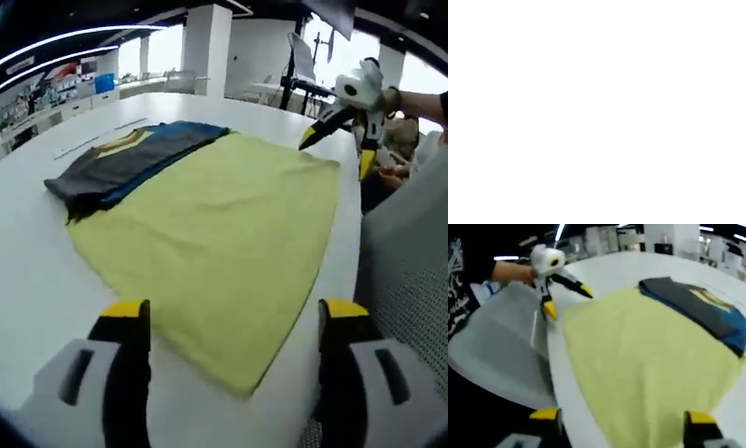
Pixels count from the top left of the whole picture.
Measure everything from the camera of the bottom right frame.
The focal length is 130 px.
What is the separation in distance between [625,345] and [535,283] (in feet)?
0.864

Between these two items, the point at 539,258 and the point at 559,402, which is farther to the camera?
the point at 539,258

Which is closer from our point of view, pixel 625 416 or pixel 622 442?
pixel 622 442

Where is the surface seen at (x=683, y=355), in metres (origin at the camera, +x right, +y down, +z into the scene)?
(0.119, 0.025, 0.151)

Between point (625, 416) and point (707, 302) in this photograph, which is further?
point (707, 302)

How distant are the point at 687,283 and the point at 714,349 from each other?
0.261 metres

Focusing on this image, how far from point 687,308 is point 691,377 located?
0.158m

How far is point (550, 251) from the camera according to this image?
0.799 feet

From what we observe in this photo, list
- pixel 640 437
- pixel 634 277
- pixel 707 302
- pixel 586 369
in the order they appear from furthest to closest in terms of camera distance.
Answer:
pixel 634 277
pixel 707 302
pixel 586 369
pixel 640 437

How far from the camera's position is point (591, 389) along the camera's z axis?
0.163 m

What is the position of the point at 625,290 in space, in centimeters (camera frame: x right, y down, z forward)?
(7.6, -12.8, 34.3)

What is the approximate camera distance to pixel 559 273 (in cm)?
31.5

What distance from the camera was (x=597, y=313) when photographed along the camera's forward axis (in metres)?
0.293

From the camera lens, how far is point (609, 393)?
150 mm

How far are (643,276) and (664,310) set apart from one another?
0.773ft

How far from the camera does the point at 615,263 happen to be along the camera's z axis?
65.2 cm

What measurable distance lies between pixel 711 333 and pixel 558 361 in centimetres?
26.9

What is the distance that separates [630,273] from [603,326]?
31.2cm

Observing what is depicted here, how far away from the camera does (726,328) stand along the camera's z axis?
0.491 ft

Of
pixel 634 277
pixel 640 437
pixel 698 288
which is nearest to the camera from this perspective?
pixel 640 437

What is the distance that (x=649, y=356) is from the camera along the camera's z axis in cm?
16.9

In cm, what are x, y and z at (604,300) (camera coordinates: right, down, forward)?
(1.8, -9.2, 33.0)

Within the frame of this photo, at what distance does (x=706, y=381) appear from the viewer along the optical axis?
11.3 cm
